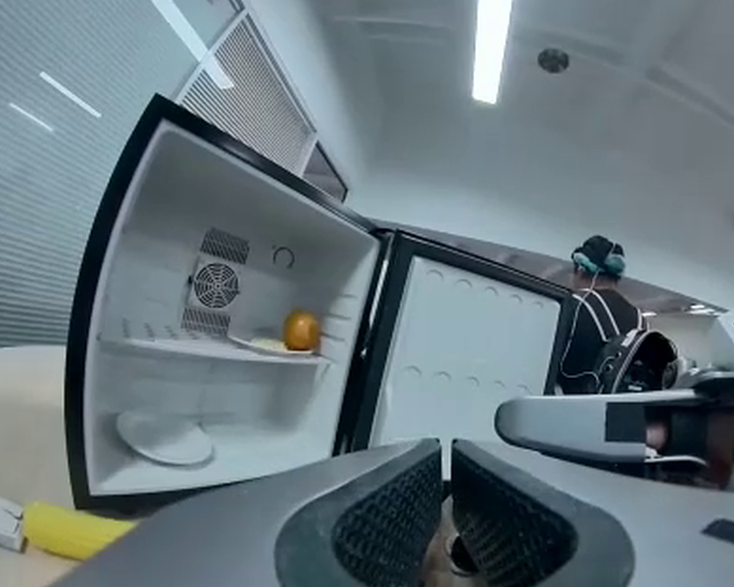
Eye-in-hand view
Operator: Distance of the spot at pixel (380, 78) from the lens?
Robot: 9 feet
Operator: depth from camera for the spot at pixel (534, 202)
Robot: 8 feet
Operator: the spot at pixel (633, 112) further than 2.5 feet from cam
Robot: yes
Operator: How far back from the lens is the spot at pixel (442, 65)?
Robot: 7 feet
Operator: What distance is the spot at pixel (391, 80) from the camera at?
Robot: 9 feet
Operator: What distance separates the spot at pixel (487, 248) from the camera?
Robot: 9 feet
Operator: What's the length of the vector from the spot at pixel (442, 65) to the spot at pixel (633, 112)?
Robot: 6 feet
